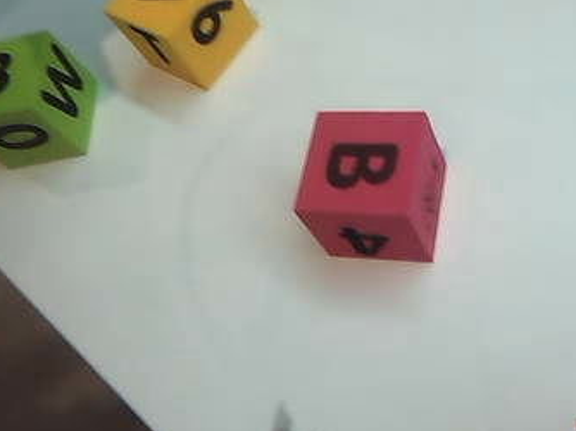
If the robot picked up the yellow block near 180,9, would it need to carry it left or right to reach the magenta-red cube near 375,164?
Right
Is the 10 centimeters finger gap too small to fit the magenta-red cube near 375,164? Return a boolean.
False
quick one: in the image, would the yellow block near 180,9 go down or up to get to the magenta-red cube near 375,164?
Down
